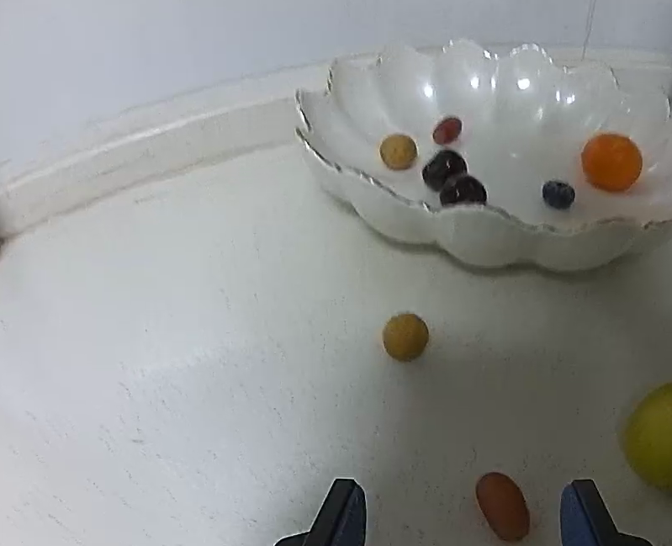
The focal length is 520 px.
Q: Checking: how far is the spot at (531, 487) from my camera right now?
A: 18.7 cm
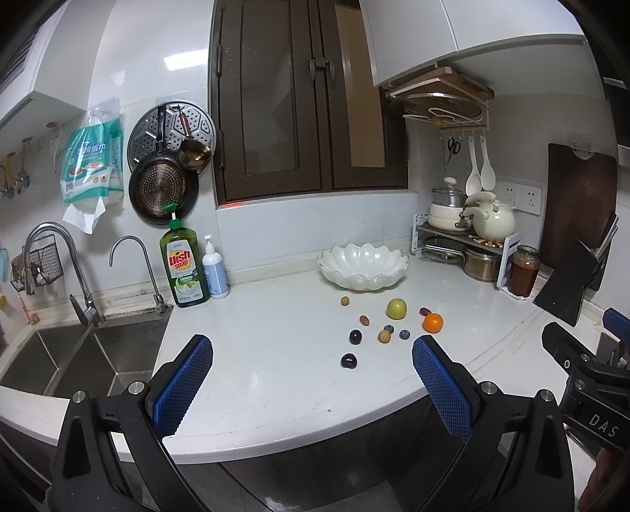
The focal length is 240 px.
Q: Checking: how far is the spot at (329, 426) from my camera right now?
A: 29.3 cm
